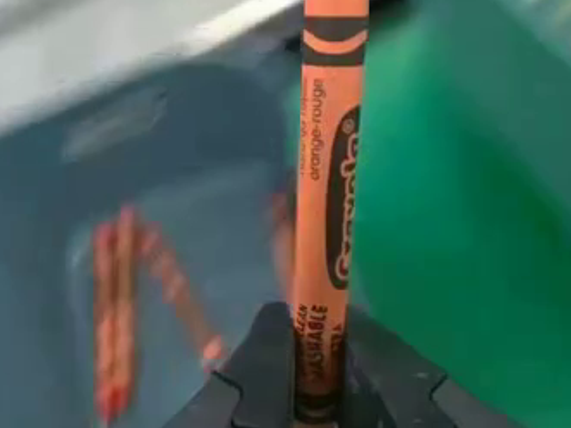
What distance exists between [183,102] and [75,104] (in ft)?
0.14

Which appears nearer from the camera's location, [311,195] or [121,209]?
[311,195]

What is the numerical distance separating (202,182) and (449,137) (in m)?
0.12

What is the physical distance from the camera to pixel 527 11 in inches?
6.42

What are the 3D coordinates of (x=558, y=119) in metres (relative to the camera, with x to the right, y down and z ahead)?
(0.087, -0.030, 0.183)

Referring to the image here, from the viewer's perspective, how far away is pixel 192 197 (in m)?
0.27

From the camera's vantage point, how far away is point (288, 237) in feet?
0.83

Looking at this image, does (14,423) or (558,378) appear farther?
(558,378)

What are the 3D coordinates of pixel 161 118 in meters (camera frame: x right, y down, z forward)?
(-0.052, -0.040, 0.233)

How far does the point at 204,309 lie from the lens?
0.25 m

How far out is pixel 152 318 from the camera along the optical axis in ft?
0.83

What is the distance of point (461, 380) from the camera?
0.23 metres

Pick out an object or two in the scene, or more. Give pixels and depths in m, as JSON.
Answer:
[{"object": "orange crayon", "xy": [323, 213], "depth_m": 0.079}]

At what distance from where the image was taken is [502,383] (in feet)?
0.73

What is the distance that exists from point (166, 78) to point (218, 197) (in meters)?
0.07

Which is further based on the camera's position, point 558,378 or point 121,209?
point 121,209

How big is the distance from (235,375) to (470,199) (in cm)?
19.8

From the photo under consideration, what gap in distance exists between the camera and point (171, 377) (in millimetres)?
243
